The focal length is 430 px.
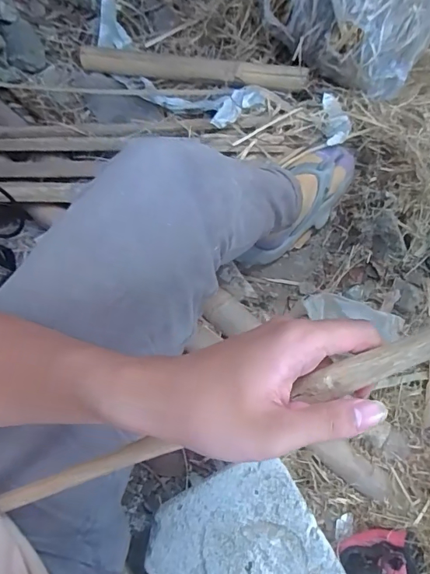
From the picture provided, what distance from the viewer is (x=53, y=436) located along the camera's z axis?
35.0 centimetres

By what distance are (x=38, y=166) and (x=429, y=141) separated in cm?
67.4

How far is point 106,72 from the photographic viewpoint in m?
0.96

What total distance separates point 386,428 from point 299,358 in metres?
0.43

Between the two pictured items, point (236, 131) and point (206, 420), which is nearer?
point (206, 420)

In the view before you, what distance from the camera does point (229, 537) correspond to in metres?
0.47

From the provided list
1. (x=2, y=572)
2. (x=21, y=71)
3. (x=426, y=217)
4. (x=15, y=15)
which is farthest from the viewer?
(x=15, y=15)

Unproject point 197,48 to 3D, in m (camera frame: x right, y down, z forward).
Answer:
(-0.024, -0.484, 0.993)

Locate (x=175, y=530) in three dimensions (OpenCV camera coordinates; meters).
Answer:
(-0.042, 0.284, 0.475)

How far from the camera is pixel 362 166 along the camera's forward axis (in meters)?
0.84

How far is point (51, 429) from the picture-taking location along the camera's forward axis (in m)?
0.35

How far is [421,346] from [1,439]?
31.5 cm

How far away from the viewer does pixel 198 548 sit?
18.35 inches

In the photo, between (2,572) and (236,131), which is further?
(236,131)

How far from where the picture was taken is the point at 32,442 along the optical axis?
349 millimetres

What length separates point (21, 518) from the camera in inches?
14.20

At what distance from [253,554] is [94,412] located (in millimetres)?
340

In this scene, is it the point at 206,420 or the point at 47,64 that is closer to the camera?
the point at 206,420

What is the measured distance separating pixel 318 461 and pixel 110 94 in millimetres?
761

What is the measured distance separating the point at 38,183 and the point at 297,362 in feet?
2.15

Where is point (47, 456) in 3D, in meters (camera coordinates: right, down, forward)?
(-0.128, 0.138, 0.346)

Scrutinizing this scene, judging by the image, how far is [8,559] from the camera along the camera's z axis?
30.7cm

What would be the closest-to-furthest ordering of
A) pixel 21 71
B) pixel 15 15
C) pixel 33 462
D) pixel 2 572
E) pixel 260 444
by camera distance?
pixel 260 444, pixel 2 572, pixel 33 462, pixel 21 71, pixel 15 15
